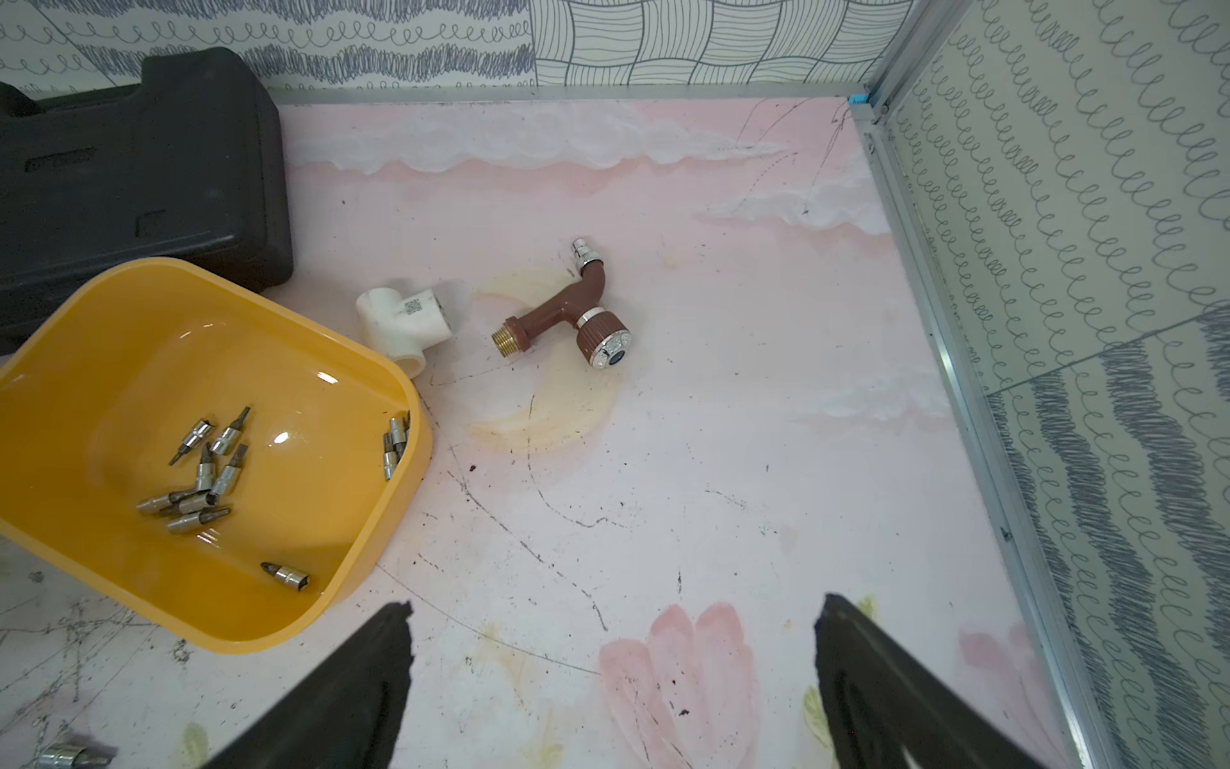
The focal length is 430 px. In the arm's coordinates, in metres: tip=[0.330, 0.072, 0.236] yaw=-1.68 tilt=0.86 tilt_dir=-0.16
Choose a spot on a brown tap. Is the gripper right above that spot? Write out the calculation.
Brown tap: at (566, 315)
Spot straight below the gripper: (589, 585)
Gap right in the picture ~ -0.024 m
Gap up in the picture ~ 0.181 m
Picture right, in the arm's axes = (cos(yaw), sin(yaw)) = (cos(-1.68), sin(-1.68)) = (-0.109, -0.994)
Picture up, in the arm's axes = (-sin(yaw), cos(yaw)) = (0.994, -0.109)
Move = gap right * picture right + gap up * picture up = -0.024 * (-0.109, -0.994) + 0.181 * (0.994, -0.109) = (0.183, 0.004) m
Goal = tip + move = (0.330, 0.072) + (0.183, 0.004) = (0.513, 0.076) m
Distance to move = sqrt(0.183**2 + 0.004**2) = 0.183 m
Lined up (within 0.02 m)? 0.183 >= 0.02, so no
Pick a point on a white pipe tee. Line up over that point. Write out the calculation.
White pipe tee: at (401, 320)
Spot straight below the gripper: (589, 585)
Gap right in the picture ~ -0.142 m
Gap up in the picture ~ 0.164 m
Picture right, in the arm's axes = (cos(yaw), sin(yaw)) = (cos(-1.68), sin(-1.68)) = (-0.109, -0.994)
Picture up, in the arm's axes = (-sin(yaw), cos(yaw)) = (0.994, -0.109)
Move = gap right * picture right + gap up * picture up = -0.142 * (-0.109, -0.994) + 0.164 * (0.994, -0.109) = (0.178, 0.123) m
Goal = tip + move = (0.330, 0.072) + (0.178, 0.123) = (0.508, 0.195) m
Distance to move = sqrt(0.178**2 + 0.123**2) = 0.216 m
Lined up before the move (within 0.02 m)? 0.216 >= 0.02, so no
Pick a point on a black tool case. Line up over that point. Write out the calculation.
Black tool case: at (133, 165)
Spot straight below the gripper: (589, 585)
Gap right in the picture ~ -0.335 m
Gap up in the picture ~ 0.253 m
Picture right, in the arm's axes = (cos(yaw), sin(yaw)) = (cos(-1.68), sin(-1.68)) = (-0.109, -0.994)
Picture up, in the arm's axes = (-sin(yaw), cos(yaw)) = (0.994, -0.109)
Move = gap right * picture right + gap up * picture up = -0.335 * (-0.109, -0.994) + 0.253 * (0.994, -0.109) = (0.288, 0.305) m
Goal = tip + move = (0.330, 0.072) + (0.288, 0.305) = (0.618, 0.377) m
Distance to move = sqrt(0.288**2 + 0.305**2) = 0.419 m
Lined up before the move (within 0.02 m)? 0.419 >= 0.02, so no
